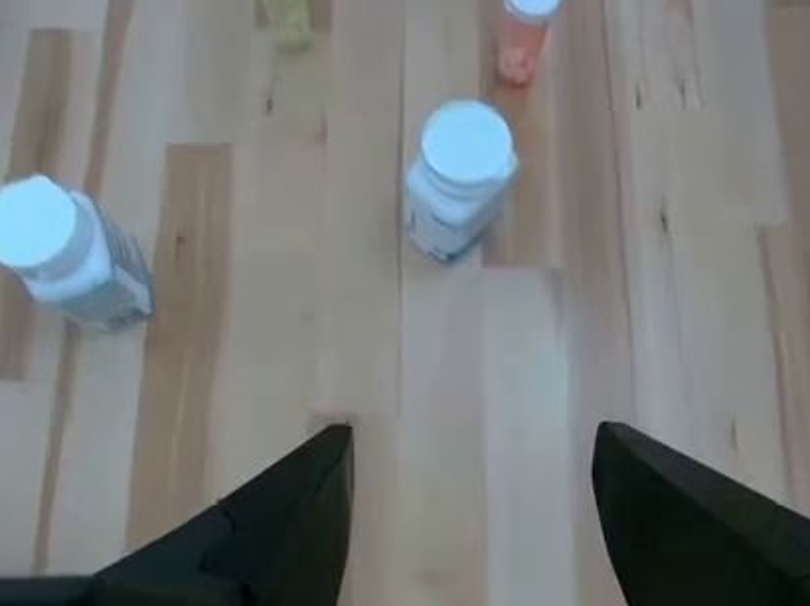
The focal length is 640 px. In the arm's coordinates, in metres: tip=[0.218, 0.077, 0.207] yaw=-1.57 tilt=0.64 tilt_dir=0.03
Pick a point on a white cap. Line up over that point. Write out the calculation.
White cap: pixel (34, 222)
Where the gripper would land: (448, 500)
Offset right in the image ≈ -0.172 m
Offset up in the image ≈ 0.106 m
Image right, in the arm's axes = (cos(yaw), sin(yaw)) = (cos(-1.57), sin(-1.57)) = (0.001, -1.000)
Image up, in the arm's axes = (-sin(yaw), cos(yaw)) = (1.000, 0.001)
Move = offset right · image right + offset up · image up = -0.172 · (0.001, -1.000) + 0.106 · (1.000, 0.001) = (0.106, 0.172) m
Target = tip + move = (0.218, 0.077) + (0.106, 0.172) = (0.324, 0.249) m
Distance to move = √(0.106² + 0.172²) = 0.202 m
Already lined up (within 0.02 m)? 0.202 ≥ 0.02, so no
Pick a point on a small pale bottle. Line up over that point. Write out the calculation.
Small pale bottle: pixel (524, 34)
Where the gripper would land: (448, 500)
Offset right in the image ≈ 0.039 m
Offset up in the image ≈ 0.233 m
Image right, in the arm's axes = (cos(yaw), sin(yaw)) = (cos(-1.57), sin(-1.57)) = (0.001, -1.000)
Image up, in the arm's axes = (-sin(yaw), cos(yaw)) = (1.000, 0.001)
Move = offset right · image right + offset up · image up = 0.039 · (0.001, -1.000) + 0.233 · (1.000, 0.001) = (0.233, -0.039) m
Target = tip + move = (0.218, 0.077) + (0.233, -0.039) = (0.451, 0.038) m
Distance to move = √(0.233² + (-0.039)²) = 0.236 m
Already lined up (within 0.02 m)? 0.236 ≥ 0.02, so no
